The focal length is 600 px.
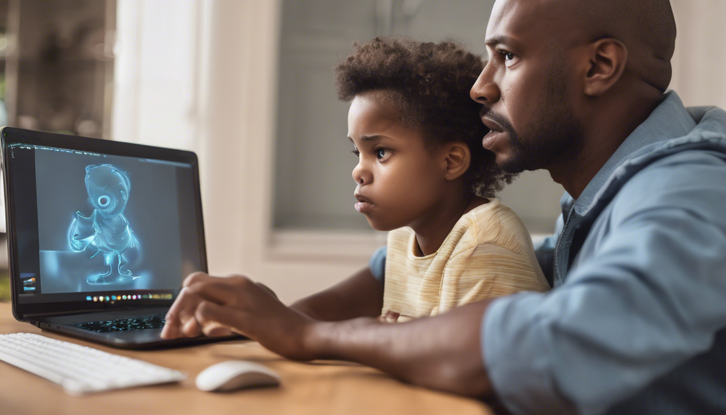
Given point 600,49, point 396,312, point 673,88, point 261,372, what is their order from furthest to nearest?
point 673,88 > point 396,312 > point 600,49 > point 261,372

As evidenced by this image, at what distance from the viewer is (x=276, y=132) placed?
2.72 metres

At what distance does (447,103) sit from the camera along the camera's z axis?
1274 mm

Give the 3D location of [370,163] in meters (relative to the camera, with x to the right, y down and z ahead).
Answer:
(0.02, -0.10, 1.28)

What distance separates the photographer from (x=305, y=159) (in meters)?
2.79

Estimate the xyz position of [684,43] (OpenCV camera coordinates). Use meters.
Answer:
(1.35, -0.69, 2.47)

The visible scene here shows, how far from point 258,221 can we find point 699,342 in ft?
7.01

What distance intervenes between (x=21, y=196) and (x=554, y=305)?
92 cm

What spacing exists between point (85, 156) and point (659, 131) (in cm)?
101

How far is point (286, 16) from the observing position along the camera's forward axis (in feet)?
8.92

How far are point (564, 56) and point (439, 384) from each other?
1.87 feet

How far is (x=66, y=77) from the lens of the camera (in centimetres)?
379

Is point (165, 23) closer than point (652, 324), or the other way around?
point (652, 324)

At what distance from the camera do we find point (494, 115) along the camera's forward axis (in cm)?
105

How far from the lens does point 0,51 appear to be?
11.8 ft

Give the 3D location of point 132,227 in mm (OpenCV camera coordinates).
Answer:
(-460, 39, 1197)

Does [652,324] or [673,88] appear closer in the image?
[652,324]

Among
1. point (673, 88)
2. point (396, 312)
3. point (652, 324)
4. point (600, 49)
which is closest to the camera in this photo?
point (652, 324)

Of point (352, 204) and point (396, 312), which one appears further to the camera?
point (352, 204)

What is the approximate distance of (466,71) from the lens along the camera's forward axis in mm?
1303

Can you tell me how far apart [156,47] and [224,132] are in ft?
1.63

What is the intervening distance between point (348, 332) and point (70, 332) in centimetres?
51

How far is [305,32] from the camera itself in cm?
272
